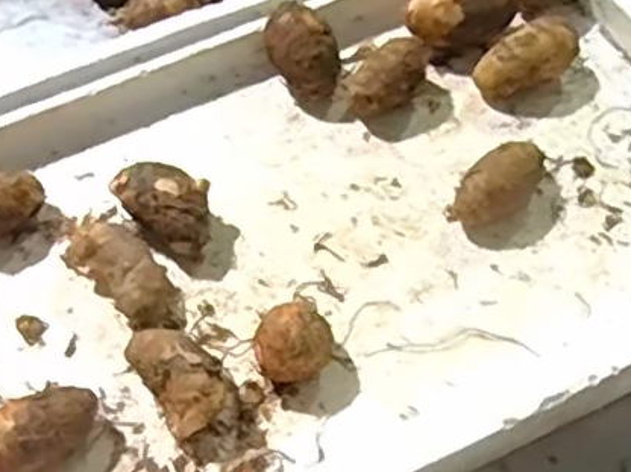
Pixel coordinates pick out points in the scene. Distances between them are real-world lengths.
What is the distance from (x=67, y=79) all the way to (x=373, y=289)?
208 mm

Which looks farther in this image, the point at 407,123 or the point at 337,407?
the point at 407,123

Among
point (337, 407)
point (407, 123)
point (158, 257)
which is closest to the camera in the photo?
point (337, 407)

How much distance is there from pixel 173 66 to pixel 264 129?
0.211 ft

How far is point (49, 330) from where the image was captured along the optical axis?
1.412 ft

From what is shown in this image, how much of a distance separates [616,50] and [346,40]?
0.158 m

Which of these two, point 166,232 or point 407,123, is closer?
point 166,232

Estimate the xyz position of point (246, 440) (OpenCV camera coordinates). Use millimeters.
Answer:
(-32, 94, 394)

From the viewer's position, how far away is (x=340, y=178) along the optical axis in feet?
1.585

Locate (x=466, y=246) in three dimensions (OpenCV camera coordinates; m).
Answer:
(0.077, 0.006, 0.453)

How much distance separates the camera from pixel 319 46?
1.609 ft

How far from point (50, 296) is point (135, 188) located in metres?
0.070

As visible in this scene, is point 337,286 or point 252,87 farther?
point 252,87

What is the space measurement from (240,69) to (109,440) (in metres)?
0.236

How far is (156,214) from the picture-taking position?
0.439m

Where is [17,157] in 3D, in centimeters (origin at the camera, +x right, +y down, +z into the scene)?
(-16.7, -4.3, 49.4)

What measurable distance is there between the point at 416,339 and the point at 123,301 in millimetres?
142

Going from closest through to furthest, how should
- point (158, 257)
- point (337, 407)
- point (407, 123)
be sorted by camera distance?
1. point (337, 407)
2. point (158, 257)
3. point (407, 123)

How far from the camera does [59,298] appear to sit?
0.441 meters

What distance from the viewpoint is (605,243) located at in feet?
1.482

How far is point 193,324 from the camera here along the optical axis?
428mm

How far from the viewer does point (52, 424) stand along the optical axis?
0.369 metres

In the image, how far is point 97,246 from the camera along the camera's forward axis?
1.411 ft
